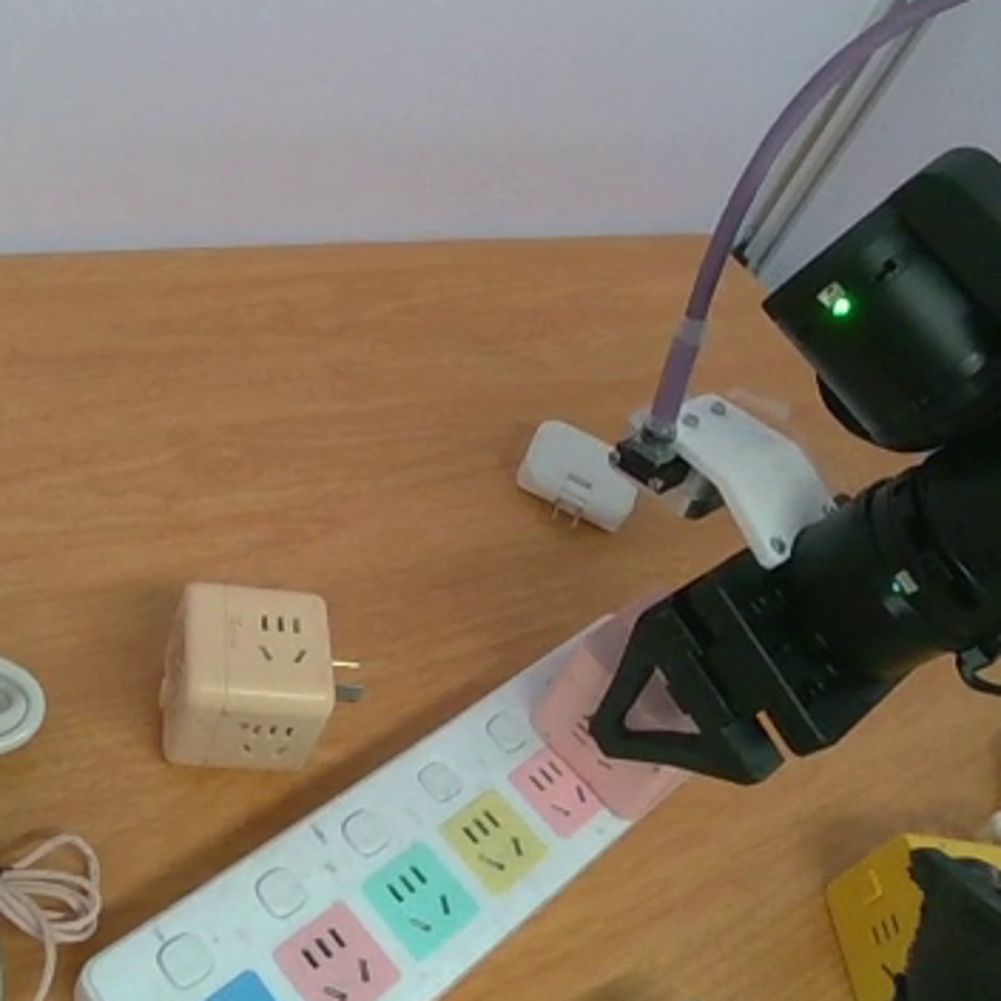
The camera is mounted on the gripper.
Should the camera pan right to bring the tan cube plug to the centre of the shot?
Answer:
no
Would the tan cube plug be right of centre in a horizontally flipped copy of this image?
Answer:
yes
